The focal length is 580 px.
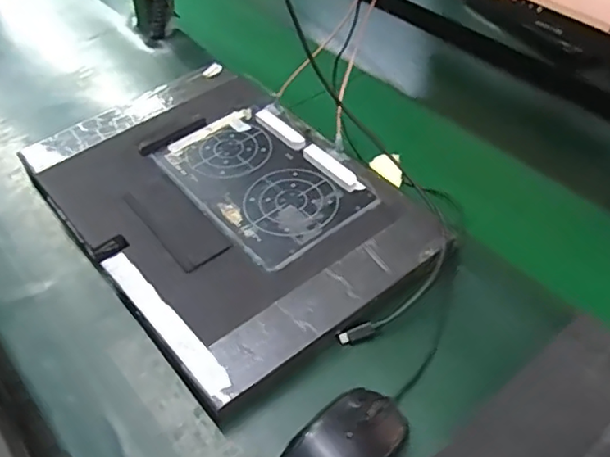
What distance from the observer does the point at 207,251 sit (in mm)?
513

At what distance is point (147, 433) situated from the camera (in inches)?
17.14

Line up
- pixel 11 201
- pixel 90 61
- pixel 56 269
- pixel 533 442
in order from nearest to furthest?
pixel 533 442
pixel 56 269
pixel 11 201
pixel 90 61

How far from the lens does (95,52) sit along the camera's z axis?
0.79 metres

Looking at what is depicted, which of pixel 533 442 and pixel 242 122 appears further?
pixel 242 122

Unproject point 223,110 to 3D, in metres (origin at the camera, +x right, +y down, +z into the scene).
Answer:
(-0.090, -0.130, 0.643)

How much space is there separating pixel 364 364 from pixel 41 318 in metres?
0.28

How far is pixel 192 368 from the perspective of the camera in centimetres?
44.1

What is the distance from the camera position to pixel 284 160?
590mm

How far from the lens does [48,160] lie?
0.60 meters

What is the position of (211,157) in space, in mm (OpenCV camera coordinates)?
(-96, -72, 595)

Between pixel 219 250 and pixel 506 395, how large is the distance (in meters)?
0.26

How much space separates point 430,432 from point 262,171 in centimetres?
29.0

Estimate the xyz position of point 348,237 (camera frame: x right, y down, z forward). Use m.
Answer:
(0.039, 0.008, 0.520)

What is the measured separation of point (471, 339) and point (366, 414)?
0.413 ft

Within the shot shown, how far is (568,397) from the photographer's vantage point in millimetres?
416

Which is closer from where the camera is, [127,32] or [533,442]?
[533,442]

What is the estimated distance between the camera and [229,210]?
541 mm

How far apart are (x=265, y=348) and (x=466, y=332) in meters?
0.17

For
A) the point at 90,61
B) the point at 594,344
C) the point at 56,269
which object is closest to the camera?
the point at 594,344

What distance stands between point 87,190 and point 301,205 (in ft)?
0.69

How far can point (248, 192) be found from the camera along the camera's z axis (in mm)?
560

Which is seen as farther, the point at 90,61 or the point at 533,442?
the point at 90,61
